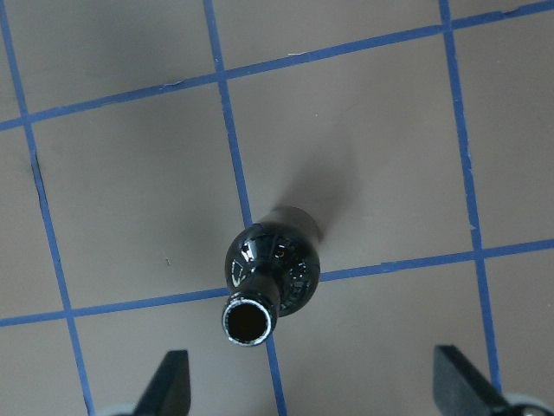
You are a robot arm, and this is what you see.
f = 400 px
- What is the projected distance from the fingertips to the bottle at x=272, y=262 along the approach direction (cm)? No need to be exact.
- roughly 12 cm
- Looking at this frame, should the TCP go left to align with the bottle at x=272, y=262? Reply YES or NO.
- YES
